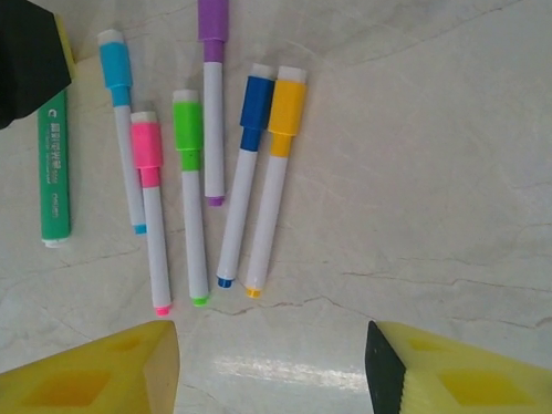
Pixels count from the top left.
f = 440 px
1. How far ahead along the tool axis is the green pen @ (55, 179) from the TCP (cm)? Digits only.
16.9
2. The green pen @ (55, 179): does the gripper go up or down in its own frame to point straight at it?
down
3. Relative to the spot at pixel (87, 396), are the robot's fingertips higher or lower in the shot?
higher
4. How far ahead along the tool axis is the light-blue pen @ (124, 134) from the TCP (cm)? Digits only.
16.0
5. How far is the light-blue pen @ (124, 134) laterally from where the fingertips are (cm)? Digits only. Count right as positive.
-8.1
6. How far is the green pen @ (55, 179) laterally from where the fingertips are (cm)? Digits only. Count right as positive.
-13.1
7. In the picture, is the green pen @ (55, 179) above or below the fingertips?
above
